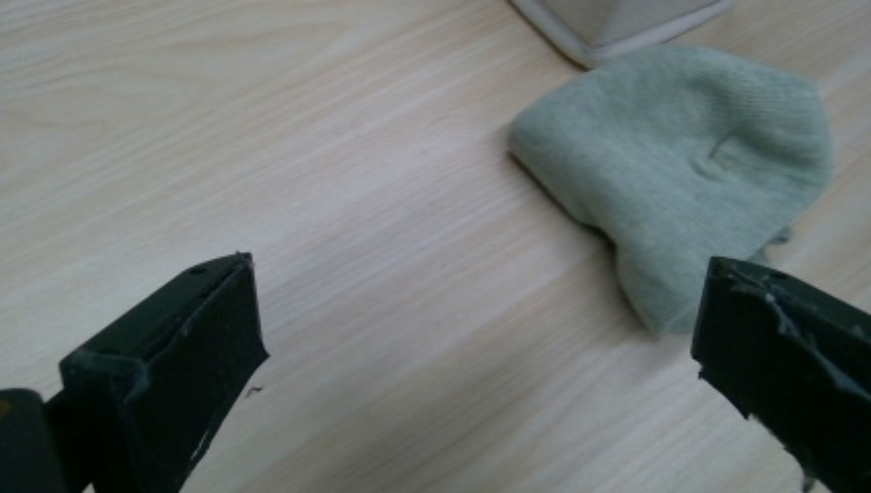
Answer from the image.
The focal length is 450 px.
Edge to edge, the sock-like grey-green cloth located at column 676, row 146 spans 7.5 cm.
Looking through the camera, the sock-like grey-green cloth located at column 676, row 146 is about 15.1 cm away.
